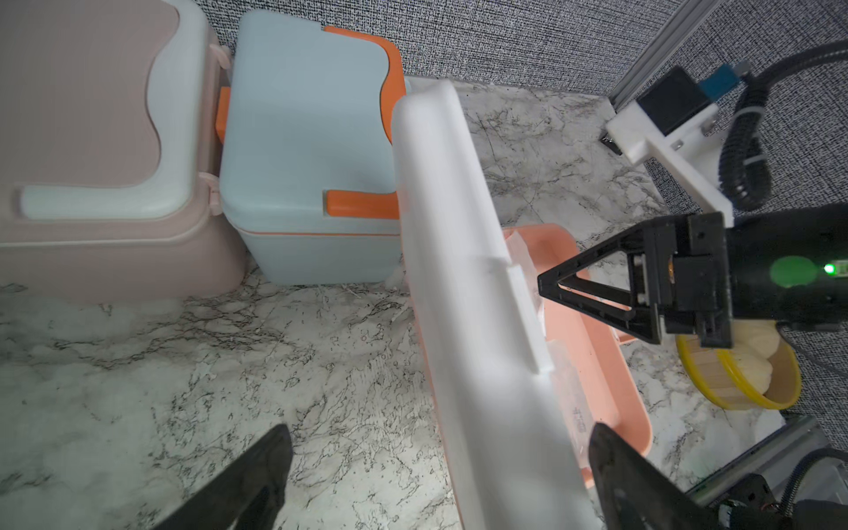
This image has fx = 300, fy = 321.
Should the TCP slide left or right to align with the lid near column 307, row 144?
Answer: left
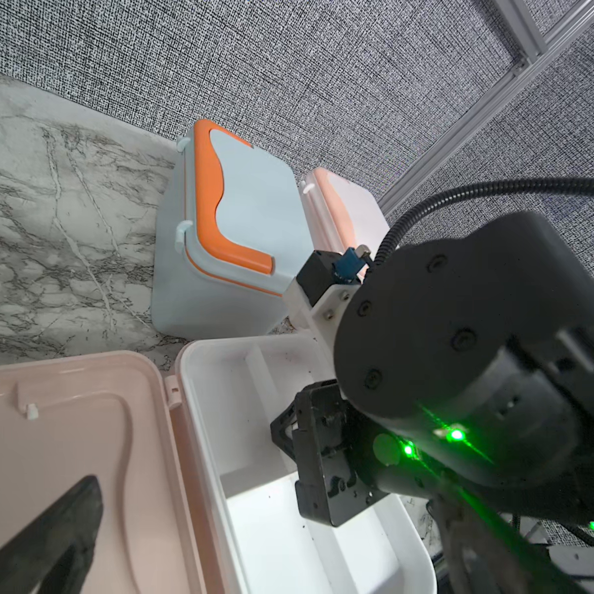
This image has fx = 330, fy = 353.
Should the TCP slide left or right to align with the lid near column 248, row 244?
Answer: left
